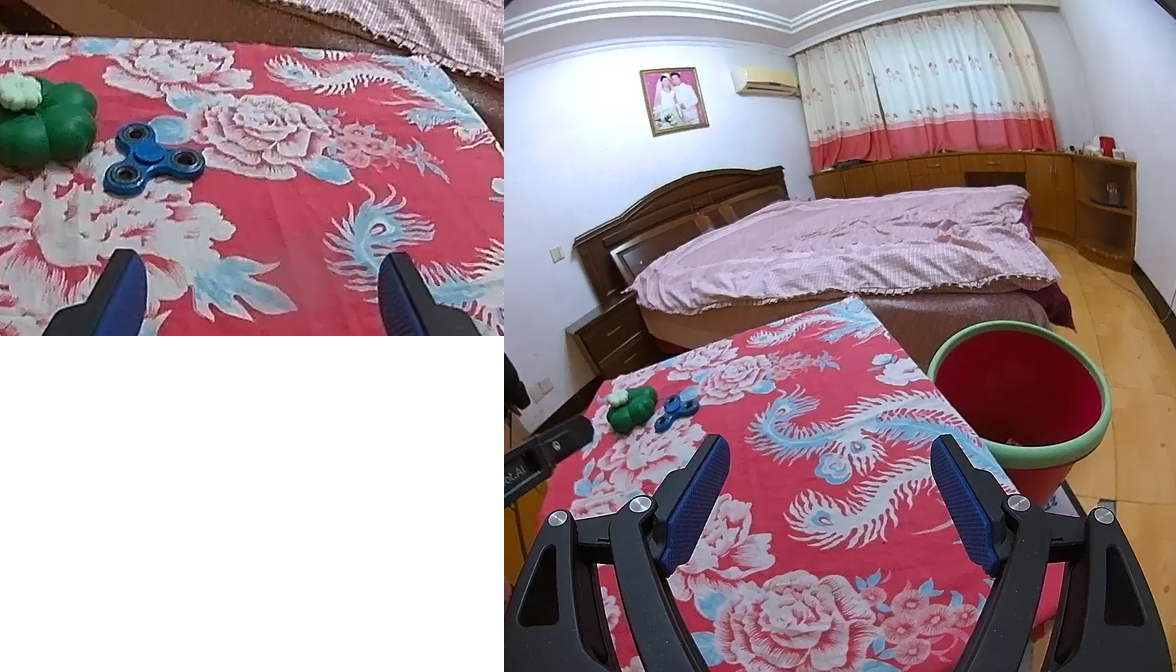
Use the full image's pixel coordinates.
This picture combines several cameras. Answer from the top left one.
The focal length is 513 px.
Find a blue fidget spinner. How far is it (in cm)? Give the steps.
Pixel: (152, 159)
Edges: (122, 156), (196, 178)
Apparent size = √((196 − 122)² + (178 − 156)²) = 77 px
Real size ≈ 5.5 cm
Distance = focal length × real size / apparent size = 513 × 5.5 / 77 = 36.6 cm
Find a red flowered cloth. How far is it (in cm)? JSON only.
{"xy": [275, 245], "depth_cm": 31.7}
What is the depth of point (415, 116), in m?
0.471
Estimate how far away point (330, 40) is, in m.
0.868
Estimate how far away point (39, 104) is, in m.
0.350
